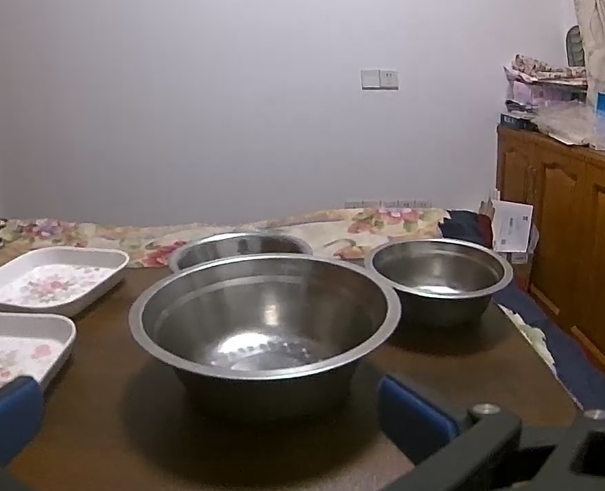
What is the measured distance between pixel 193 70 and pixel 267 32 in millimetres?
380

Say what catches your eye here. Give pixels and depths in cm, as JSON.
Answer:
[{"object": "large bowl", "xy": [265, 322], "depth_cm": 39.7}]

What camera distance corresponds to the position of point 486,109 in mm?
2287

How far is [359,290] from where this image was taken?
0.366m

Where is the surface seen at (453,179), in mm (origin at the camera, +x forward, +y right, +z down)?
(2392, 746, -323)

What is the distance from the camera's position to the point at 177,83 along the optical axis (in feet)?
7.152

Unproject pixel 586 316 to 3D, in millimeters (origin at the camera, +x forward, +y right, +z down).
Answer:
(1594, 1025, 239)

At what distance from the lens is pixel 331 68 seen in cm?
220.0

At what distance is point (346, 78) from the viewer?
2.221 metres

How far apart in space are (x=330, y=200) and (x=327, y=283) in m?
2.031

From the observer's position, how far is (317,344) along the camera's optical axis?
0.386 metres

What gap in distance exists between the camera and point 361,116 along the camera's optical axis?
2278mm

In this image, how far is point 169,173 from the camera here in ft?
7.573

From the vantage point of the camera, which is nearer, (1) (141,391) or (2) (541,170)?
(1) (141,391)

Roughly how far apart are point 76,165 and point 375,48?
152.4 cm

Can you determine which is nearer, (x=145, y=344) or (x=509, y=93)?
(x=145, y=344)

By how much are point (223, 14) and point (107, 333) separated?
79.87 inches
